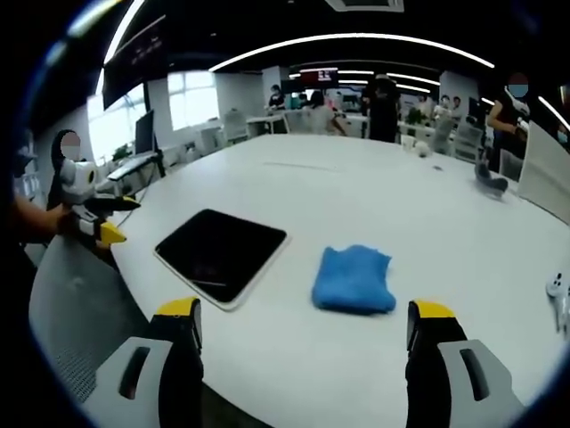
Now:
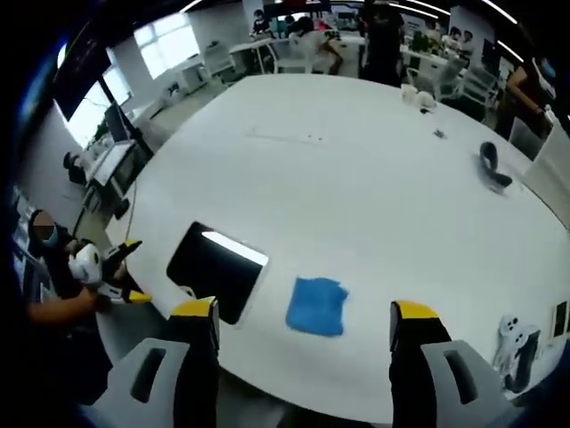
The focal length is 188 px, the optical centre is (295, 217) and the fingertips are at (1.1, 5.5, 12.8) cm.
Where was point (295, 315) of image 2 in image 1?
[324, 288]
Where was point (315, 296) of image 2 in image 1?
[352, 264]
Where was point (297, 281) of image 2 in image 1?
[325, 252]
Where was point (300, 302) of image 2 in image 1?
[331, 273]
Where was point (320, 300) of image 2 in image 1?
[359, 267]
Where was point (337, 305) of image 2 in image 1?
[380, 274]
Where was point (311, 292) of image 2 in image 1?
[345, 261]
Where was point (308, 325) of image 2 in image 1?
[343, 299]
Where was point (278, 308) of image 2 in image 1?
[298, 286]
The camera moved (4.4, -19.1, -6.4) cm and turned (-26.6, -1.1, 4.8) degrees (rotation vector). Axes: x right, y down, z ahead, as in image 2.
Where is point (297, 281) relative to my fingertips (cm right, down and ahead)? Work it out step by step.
Match in image 1: (325, 252)
Lens distortion: small
Without the rotation = (325, 252) rotated by (26.6, 1.1, -4.8) degrees = (329, 160)
Parallax in y = 160 - 281 = -121 px
Pixels from centre = 160 - 217 = -57 px
Depth = (focal length * move down - pixels from centre * move ahead) / parallax = (188 * (-19.1) - (-57) * (-6.4)) / (-121) = (-3590.8 - 364.8) / (-121) = -3955.6 / (-121) = 32.7 cm
Right of the camera ~ 0.2 cm
Down from the camera ~ 11.6 cm
Offset = (right, down, depth) - fingertips = (0.2, 11.6, 32.7) - (1.1, 5.5, 12.8) = (-0.9, 6.1, 19.9) cm
Is that point where the fingertips would close? no
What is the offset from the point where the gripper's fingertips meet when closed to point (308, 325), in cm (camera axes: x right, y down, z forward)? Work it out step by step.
Match in image 1: (343, 299)
Lens distortion: too large to triangulate
Depth by eye ~ 27.1 cm
Right of the camera ~ 2.1 cm
Down from the camera ~ 17.7 cm
Offset = (right, down, depth) - fingertips = (2.1, 17.7, 27.1) - (1.1, 5.5, 12.8) = (1.0, 12.2, 14.3) cm
Is that point where the fingertips would close? no
